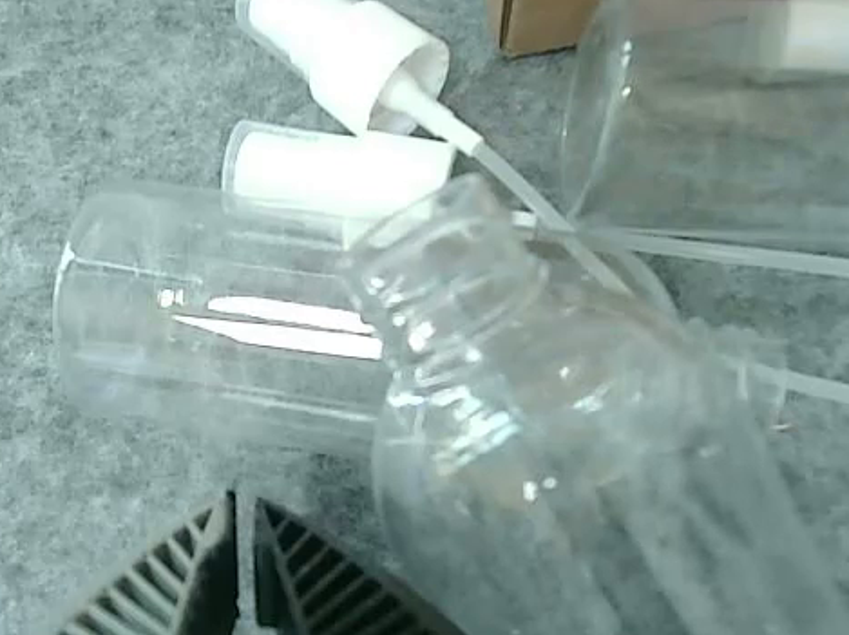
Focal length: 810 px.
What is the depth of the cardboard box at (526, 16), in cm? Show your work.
True size ≈ 2.1 cm
Edges: (489, 16), (591, 16)
Apparent size = 591 - 489 = 102 px
Distance = focal length · true size / apparent size = 810 · 2.1 / 102 = 16.7 cm
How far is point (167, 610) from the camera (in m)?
0.102
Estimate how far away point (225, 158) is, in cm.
16.8
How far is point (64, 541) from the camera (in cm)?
16.2
